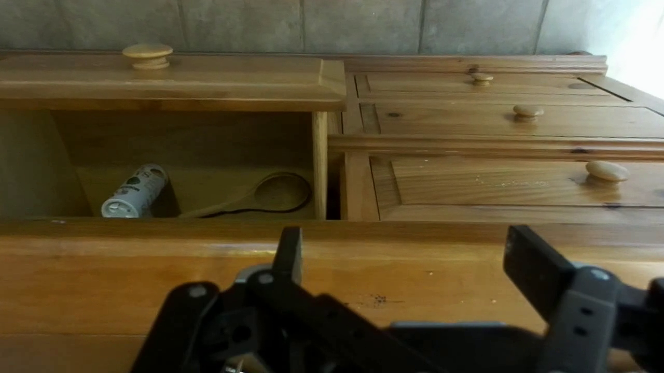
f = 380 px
Determine whether the spot at pixel (x=20, y=355) is positioned farther from the camera than the white printed canister. Answer yes or no. Answer: no
From this vantage point, how far off is the spot at pixel (x=516, y=156)? (in mm) Leave out the unit. Answer: 509
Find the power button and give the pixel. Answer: power button not visible
What distance separates the wooden spoon from the camera? (in mm) Leave out the unit. Answer: 515
